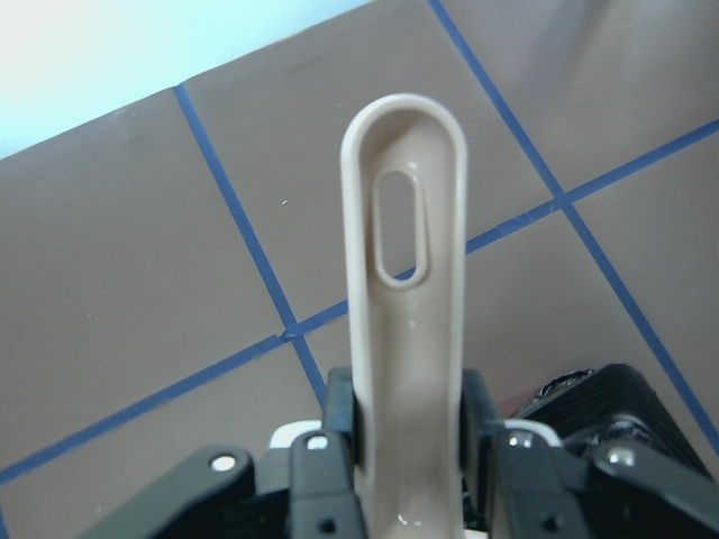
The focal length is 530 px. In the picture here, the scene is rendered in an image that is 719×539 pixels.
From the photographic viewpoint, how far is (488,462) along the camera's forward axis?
0.377 ft

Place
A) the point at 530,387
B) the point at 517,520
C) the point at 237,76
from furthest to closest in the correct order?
the point at 237,76
the point at 530,387
the point at 517,520

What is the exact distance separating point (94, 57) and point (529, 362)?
438 mm

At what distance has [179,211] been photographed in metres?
0.415

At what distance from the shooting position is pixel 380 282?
146mm

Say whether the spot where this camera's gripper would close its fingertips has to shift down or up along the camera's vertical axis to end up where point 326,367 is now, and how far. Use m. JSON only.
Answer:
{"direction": "down", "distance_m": 0.034}

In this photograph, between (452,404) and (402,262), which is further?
(402,262)

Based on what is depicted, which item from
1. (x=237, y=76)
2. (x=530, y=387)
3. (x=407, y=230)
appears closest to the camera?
(x=530, y=387)

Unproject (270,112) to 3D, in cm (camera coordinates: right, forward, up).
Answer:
(-8.2, 43.6, 12.9)

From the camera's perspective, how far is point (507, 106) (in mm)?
436

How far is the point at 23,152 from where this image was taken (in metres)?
0.429

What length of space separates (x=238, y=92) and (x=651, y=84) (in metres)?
0.347

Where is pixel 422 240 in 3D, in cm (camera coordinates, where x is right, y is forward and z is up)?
(1.5, 14.7, 0.8)

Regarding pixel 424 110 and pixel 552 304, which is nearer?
pixel 424 110

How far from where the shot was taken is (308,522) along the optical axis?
0.077 metres

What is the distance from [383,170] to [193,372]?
292 mm

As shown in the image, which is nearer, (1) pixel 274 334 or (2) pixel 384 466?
(2) pixel 384 466

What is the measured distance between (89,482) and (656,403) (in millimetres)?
366

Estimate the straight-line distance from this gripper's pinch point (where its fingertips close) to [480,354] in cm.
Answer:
23.7

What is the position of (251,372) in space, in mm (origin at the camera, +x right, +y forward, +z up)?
(-86, 383, -76)

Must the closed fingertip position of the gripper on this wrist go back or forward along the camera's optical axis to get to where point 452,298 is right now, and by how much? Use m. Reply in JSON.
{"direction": "back", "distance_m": 0.020}

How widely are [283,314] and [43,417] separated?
7.32 inches

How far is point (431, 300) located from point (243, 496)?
0.071m

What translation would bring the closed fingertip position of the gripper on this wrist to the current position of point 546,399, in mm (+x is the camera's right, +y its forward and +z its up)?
(86, 129, -33)

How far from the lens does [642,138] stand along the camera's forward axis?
42.8 centimetres

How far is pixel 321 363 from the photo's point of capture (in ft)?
1.262

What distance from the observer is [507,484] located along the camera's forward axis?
95 mm
